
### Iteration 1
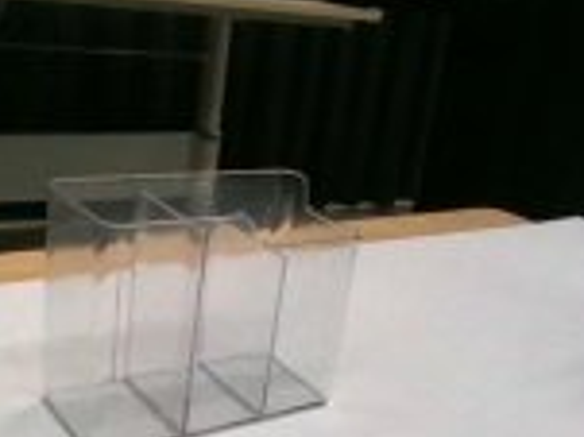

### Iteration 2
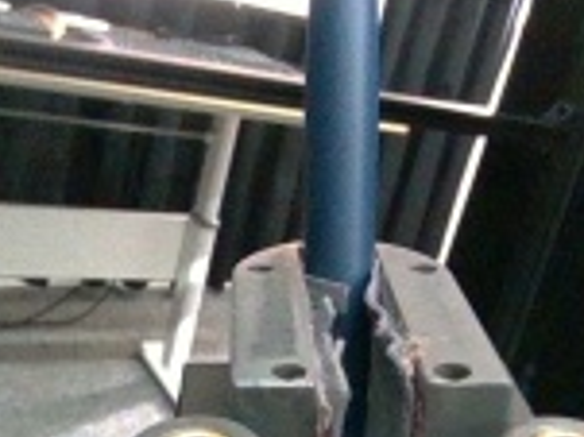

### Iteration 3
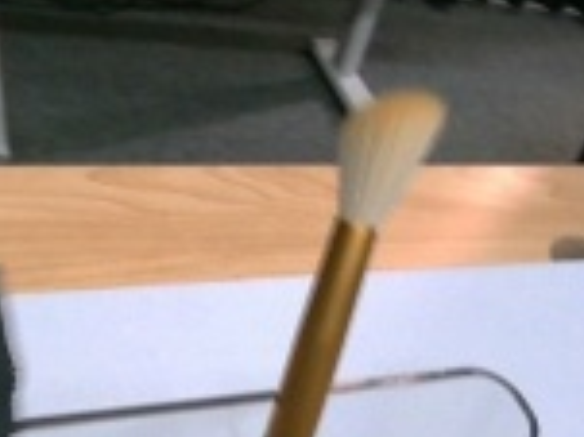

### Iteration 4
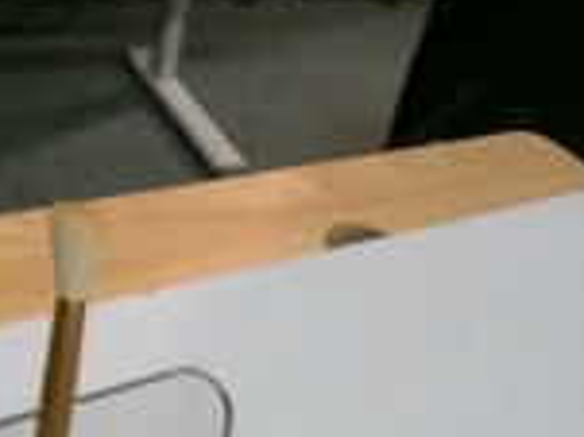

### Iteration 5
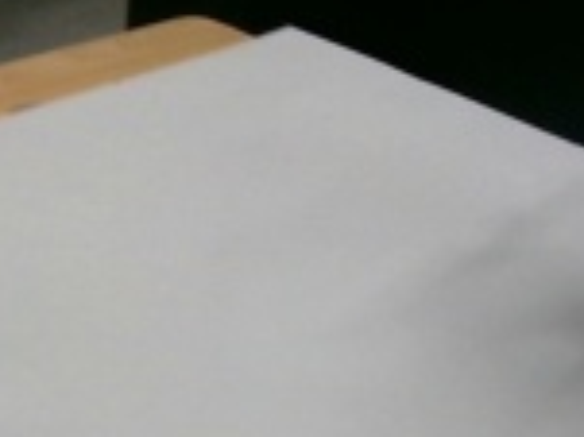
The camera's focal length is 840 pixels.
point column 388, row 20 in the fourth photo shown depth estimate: 258.1 centimetres
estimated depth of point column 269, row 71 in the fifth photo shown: 62.5 centimetres
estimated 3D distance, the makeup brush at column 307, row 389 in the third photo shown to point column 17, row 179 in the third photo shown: 25.3 centimetres
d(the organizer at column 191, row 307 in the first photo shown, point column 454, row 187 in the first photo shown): 147.5 centimetres
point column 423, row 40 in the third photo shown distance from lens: 215.9 centimetres
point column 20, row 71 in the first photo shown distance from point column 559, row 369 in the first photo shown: 180.1 centimetres
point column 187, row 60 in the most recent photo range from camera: 62.0 centimetres
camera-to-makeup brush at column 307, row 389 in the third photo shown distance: 12.8 centimetres
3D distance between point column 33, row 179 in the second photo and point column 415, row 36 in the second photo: 112.4 centimetres
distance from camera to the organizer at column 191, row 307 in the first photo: 33.7 centimetres
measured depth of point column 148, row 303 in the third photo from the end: 28.1 centimetres
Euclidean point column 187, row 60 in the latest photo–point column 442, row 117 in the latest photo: 18.8 centimetres
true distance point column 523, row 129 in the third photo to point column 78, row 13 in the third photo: 100.4 centimetres
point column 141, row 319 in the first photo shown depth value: 32.6 centimetres
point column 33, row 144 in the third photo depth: 141.2 centimetres
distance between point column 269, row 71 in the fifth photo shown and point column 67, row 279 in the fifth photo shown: 29.4 centimetres
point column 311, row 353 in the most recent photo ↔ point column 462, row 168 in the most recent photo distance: 22.5 centimetres
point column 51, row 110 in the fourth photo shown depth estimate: 171.9 centimetres
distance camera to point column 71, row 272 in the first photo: 33.5 centimetres
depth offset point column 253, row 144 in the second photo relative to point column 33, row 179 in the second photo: 42.0 centimetres
